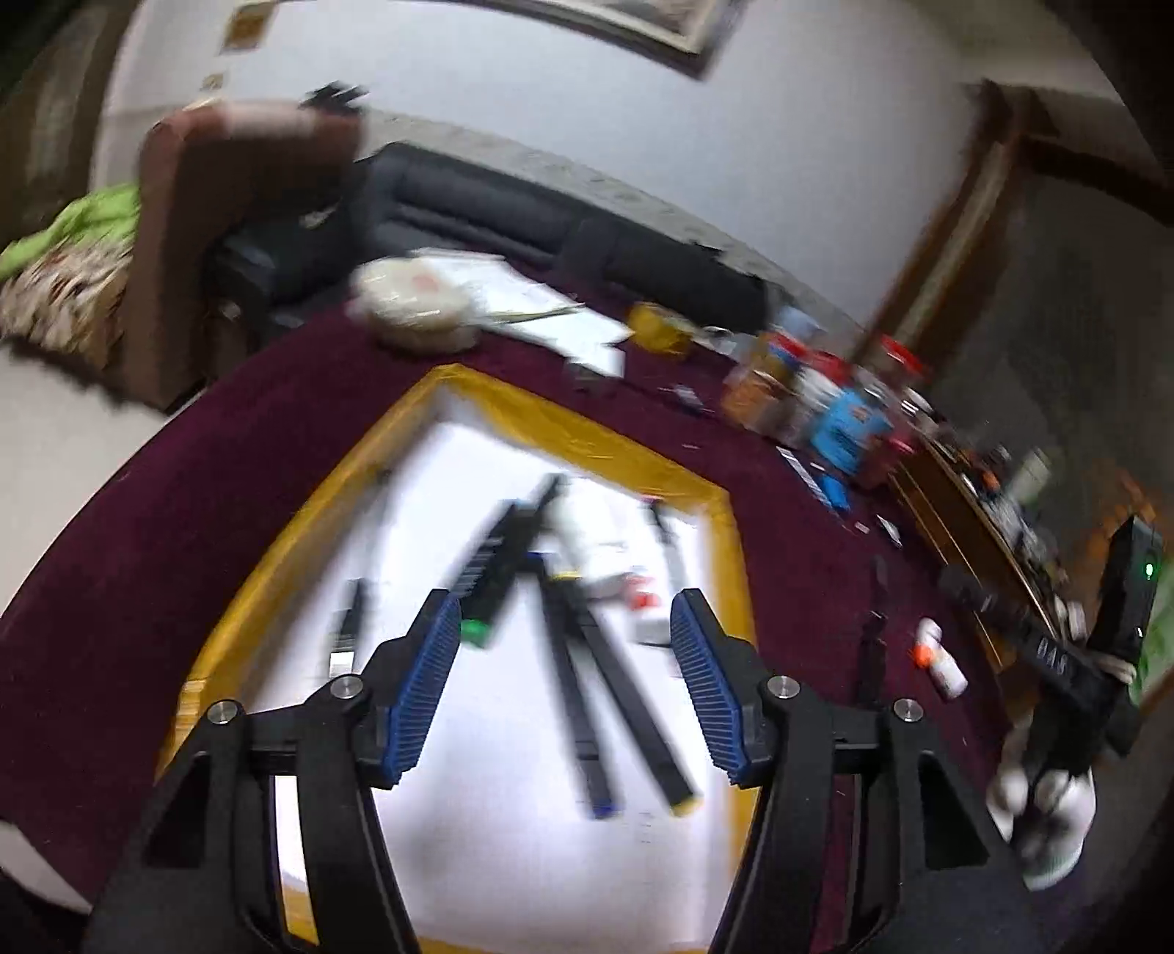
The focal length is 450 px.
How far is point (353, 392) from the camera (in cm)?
30.2
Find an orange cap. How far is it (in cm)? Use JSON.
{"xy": [922, 657], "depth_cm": 34.3}
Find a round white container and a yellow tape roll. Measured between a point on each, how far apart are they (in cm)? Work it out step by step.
Round white container: pixel (412, 301), depth ≈ 34.9 cm
Yellow tape roll: pixel (660, 326), depth ≈ 63.4 cm
Difference in the image plane ≈ 28.3 cm
Depth difference = 63.4 - 34.9 = 28.5 cm
Total distance = √(difference in the image plane² + depth difference²) = √(28.3² + 28.5²) = 40.2 cm
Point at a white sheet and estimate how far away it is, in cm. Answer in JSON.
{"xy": [478, 770], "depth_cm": 15.8}
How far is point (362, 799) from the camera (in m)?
0.05
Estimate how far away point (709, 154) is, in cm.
133.8
